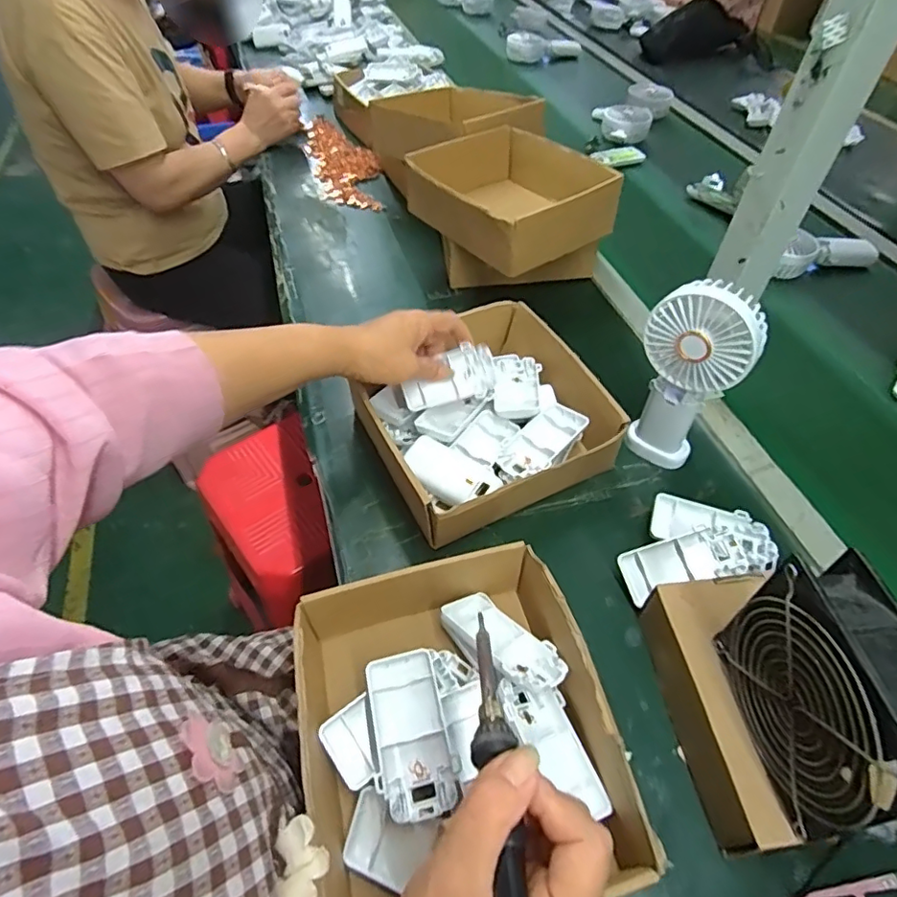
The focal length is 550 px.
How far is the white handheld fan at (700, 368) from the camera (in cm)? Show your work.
Edges: (740, 289), (627, 446)
True span ≈ 17.2 cm
Apparent span = √((740 - 627)² + (446 - 289)²) = 193 px
Depth = focal length · true span / apparent span = 550 · 17.2 / 193 = 49.0 cm
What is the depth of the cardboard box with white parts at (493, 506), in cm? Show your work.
Edges: (389, 475), (586, 365)
True span ≈ 22.5 cm
Apparent span = √((586 - 389)² + (475 - 365)²) = 226 px
Depth = focal length · true span / apparent span = 550 · 22.5 / 226 = 54.8 cm
